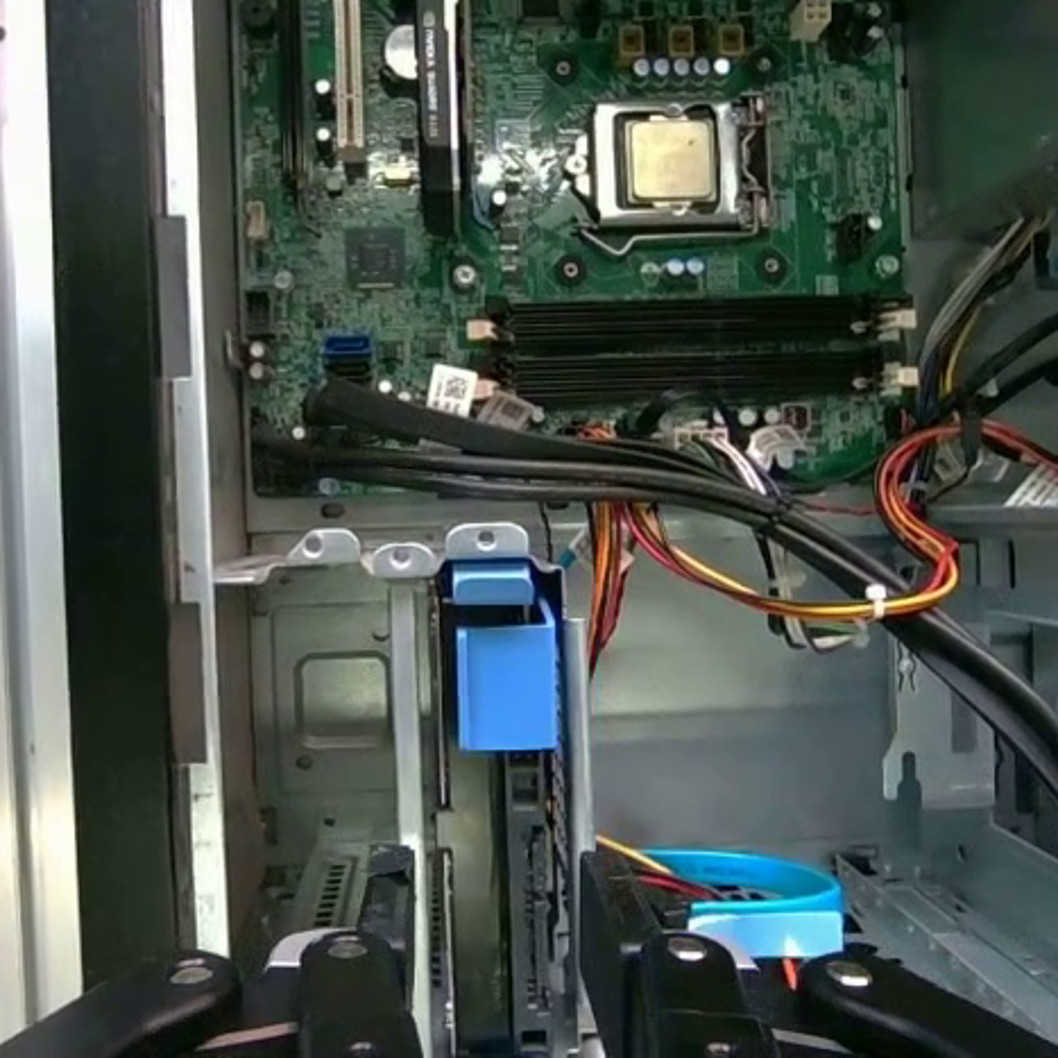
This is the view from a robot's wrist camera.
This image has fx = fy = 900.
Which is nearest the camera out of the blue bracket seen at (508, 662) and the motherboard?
The blue bracket

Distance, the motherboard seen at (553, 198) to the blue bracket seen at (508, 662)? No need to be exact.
21 cm

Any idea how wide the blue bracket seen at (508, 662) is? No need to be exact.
2 cm

